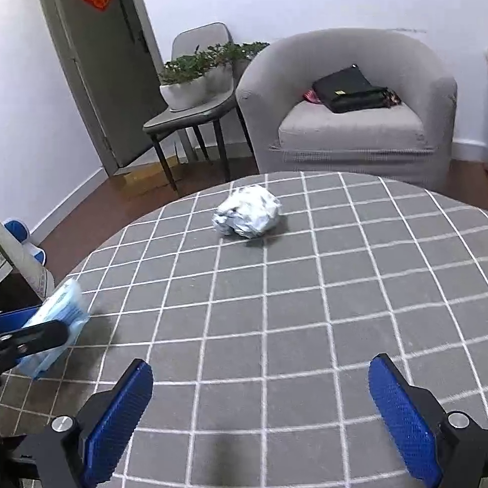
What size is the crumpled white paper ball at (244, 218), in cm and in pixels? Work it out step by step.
Physical span ≈ 5.6 cm
Edge pixels: (229, 237), (268, 191)
Span in pixels = √((268 - 229)² + (237 - 191)²) = 60 px
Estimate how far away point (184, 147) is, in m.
1.811
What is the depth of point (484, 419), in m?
0.117
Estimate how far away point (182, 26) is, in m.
1.221
